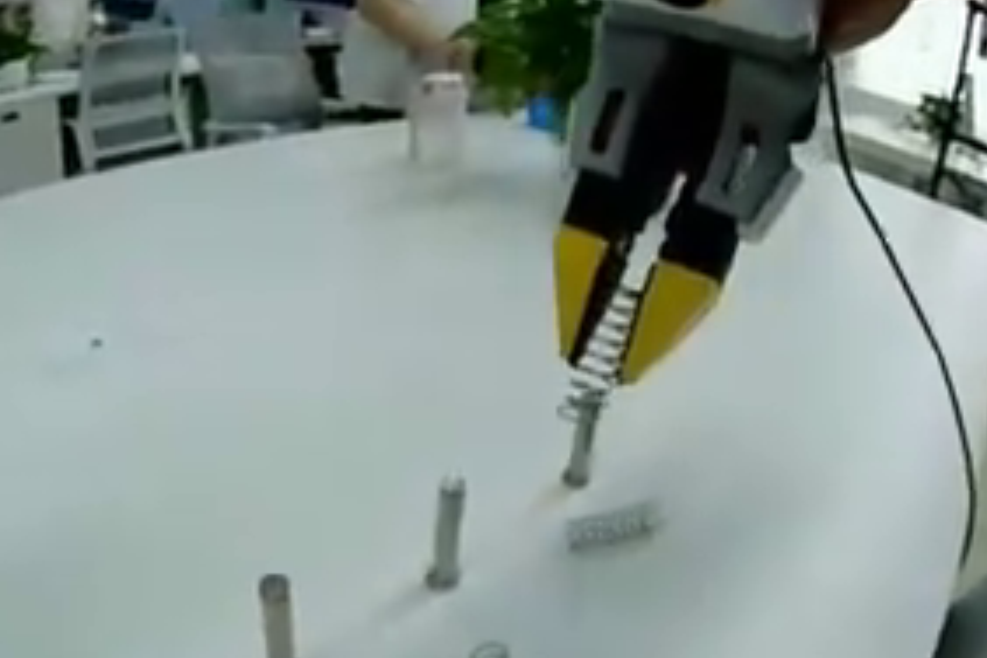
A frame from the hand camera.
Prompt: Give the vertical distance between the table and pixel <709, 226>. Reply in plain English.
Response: Its height is 19.0 cm.

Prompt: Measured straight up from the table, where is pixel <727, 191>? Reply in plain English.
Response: It's 20.2 cm up.

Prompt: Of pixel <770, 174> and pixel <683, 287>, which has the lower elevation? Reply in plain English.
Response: It's pixel <683, 287>.

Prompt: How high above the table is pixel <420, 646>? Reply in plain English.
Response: It's 0.0 cm up.

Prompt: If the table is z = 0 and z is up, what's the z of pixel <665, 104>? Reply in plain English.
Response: Its height is 22.5 cm.

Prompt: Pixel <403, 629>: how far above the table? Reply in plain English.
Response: It's 0.0 cm up.

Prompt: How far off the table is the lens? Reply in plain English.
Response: The camera is at 25.1 cm.

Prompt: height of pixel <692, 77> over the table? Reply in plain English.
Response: It's 23.6 cm up.

